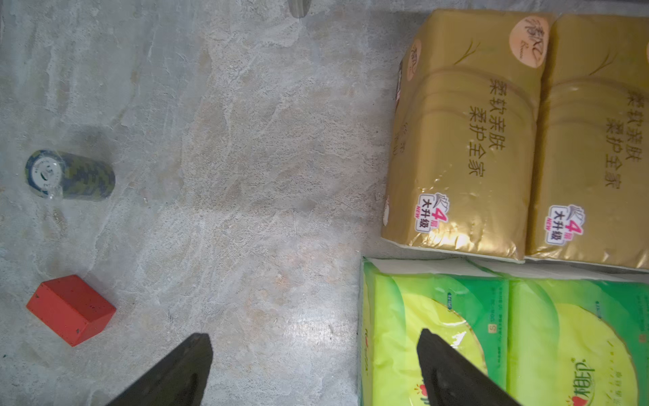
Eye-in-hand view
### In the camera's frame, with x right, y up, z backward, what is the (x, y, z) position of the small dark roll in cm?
(-20.8, 2.8, -19.2)

